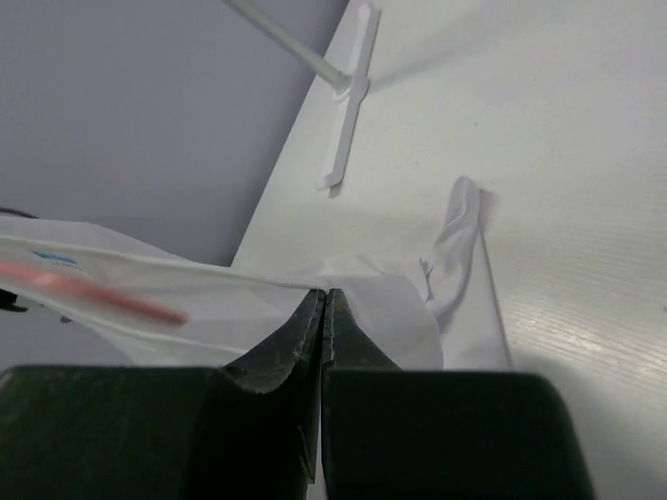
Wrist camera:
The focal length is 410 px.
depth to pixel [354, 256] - 47.9 cm.
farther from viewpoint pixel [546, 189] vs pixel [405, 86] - Pixel [405, 86].
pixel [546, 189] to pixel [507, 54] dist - 17.9 cm.
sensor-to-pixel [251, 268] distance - 71.5 cm.
